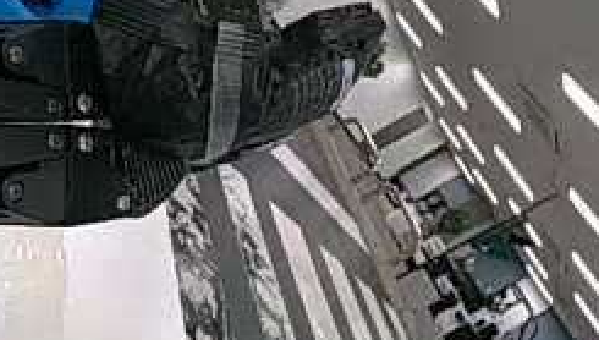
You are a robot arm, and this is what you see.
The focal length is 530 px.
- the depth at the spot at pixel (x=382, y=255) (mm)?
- Approximately 7333 mm.
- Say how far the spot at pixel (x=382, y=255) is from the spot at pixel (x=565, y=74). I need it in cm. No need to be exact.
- It's about 371 cm.
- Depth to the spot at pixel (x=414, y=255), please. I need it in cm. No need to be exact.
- About 817 cm from the camera.
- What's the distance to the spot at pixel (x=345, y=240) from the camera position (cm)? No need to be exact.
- The camera is 603 cm from the spot at pixel (x=345, y=240).
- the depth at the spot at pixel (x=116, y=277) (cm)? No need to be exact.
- 51 cm or so.
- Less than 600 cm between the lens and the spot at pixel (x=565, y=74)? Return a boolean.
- true
